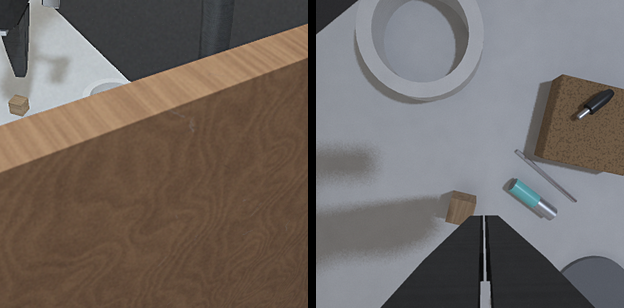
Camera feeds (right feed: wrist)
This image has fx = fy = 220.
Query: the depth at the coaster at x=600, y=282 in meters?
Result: 0.216 metres.
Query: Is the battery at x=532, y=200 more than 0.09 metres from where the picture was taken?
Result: Yep.
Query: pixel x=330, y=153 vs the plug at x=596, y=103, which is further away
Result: Pixel x=330, y=153.
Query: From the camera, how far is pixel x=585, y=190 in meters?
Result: 0.209 metres.
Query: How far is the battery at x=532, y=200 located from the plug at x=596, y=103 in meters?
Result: 0.098 metres.
